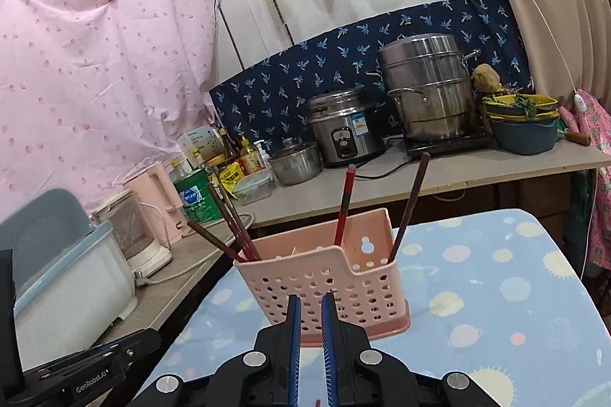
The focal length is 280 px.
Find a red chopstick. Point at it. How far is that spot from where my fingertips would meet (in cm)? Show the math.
Where the fingertips would meet: pixel (312, 312), depth ≈ 12.9 cm
Red chopstick: pixel (339, 237), depth ≈ 28.3 cm
Ahead = object depth - fingertip depth = 28.3 - 12.9 = 15.4 cm
Right of the fingertips ≈ 2.9 cm
Down from the fingertips ≈ -3.3 cm
Total distance = sqrt(ahead^2 + right^2 + down^2) = sqrt(15.4^2 + 2.9^2 + (-3.3)^2) = 16.0 cm
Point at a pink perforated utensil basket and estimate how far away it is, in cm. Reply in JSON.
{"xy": [302, 262], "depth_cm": 29.9}
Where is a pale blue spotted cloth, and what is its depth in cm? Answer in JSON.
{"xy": [501, 309], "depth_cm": 28.6}
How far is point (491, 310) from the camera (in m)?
0.293
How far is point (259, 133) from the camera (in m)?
1.307
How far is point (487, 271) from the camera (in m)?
0.353
